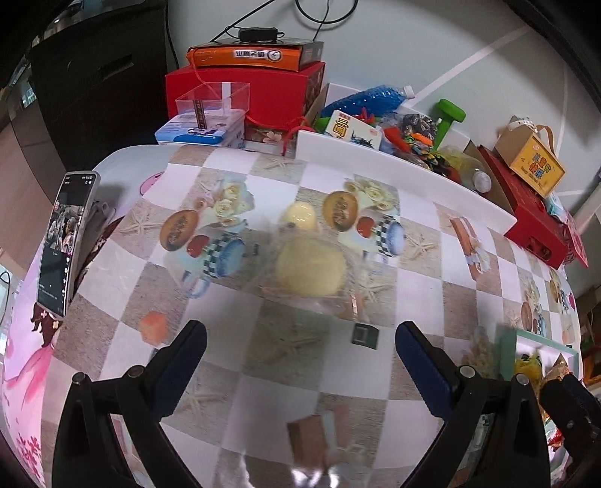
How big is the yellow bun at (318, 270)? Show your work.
Actual size ≈ 5.3 cm
Endpoints: (277, 259), (344, 277)
Size in the image = √((344 - 277)² + (277 - 259)²) = 69 px
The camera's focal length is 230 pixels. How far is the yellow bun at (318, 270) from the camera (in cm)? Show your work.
Distance = focal length × actual size / size in the image = 230 × 5.3 / 69 = 17.7 cm
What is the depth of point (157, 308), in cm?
17.2
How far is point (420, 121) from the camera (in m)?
0.40
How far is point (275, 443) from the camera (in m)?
0.13
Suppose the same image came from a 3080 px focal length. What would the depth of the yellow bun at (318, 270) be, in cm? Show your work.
Distance = focal length × actual size / size in the image = 3080 × 5.3 / 69 = 236.6 cm
